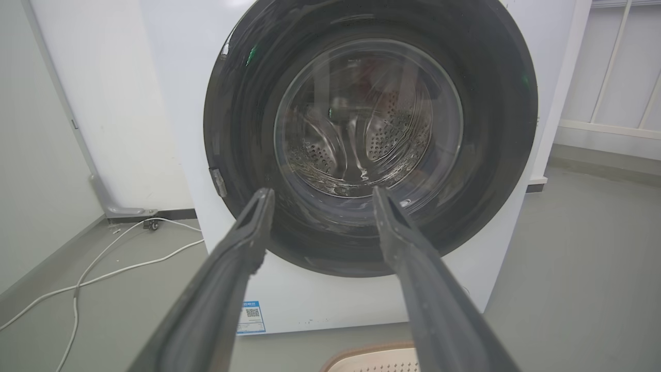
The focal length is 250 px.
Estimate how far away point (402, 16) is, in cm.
31.9
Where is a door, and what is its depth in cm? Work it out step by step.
Position in the image: (496, 129)
Opposite edges: (204, 138), (533, 138)
Apparent span = 533 - 204 = 329 px
Real span ≈ 49.0 cm
Depth = focal length * real span / apparent span = 250 * 49.0 / 329 = 37.2 cm
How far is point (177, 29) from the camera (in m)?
0.329
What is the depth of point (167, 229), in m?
1.078
